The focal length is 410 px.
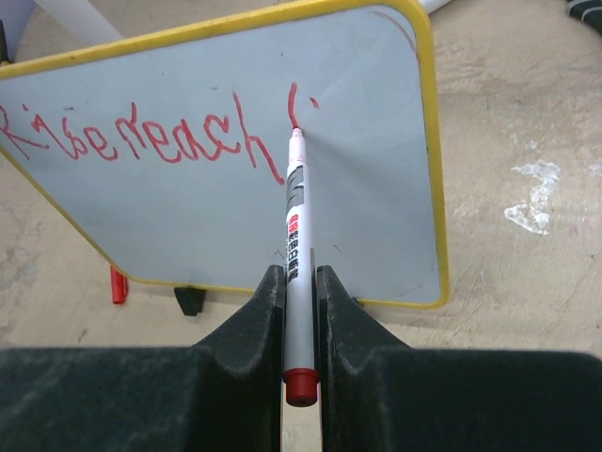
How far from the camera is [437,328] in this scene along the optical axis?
11.77 inches

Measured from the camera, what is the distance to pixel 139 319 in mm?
402

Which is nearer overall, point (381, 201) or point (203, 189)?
point (381, 201)

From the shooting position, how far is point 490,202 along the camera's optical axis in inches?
12.37

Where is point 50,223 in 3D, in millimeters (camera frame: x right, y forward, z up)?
(-305, 498, 3)

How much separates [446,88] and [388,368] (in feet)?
1.215

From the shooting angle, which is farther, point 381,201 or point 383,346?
point 381,201

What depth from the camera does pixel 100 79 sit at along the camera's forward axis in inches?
8.46

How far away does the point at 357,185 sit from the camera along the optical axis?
22.0cm

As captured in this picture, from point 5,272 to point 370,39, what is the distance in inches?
20.97

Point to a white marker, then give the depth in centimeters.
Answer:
(297,221), 15.4 centimeters

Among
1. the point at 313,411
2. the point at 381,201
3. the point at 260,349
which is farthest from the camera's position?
the point at 313,411

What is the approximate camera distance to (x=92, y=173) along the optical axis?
27.9 cm

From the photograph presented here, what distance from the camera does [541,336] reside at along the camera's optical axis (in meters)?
0.273

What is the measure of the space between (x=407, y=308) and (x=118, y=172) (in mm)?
228

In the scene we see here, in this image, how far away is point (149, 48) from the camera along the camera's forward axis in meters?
0.192

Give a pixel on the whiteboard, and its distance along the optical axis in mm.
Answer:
(211,217), 279 mm

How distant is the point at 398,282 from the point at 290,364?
0.183 m

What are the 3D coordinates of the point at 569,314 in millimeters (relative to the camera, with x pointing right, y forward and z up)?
(182, 271, -60)
